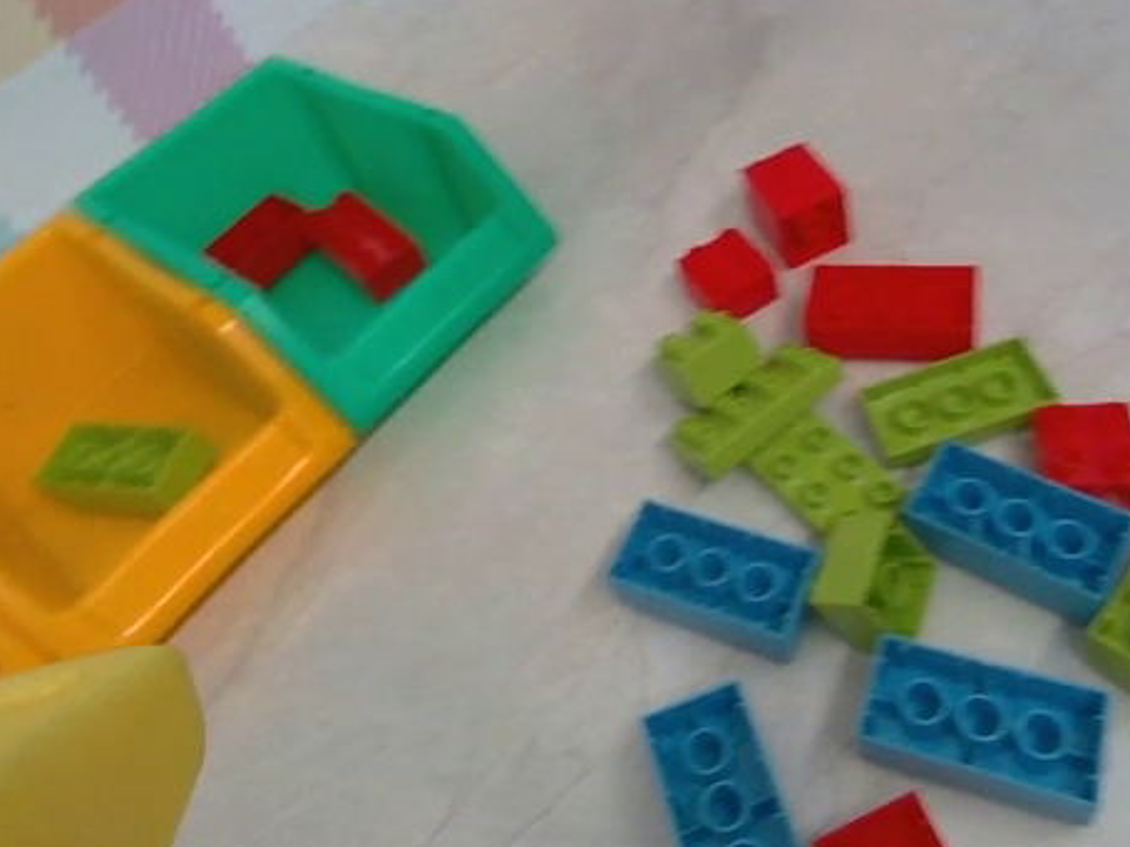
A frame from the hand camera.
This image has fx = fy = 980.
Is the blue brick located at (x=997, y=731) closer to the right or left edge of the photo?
right
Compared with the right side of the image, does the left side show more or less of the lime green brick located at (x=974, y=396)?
less
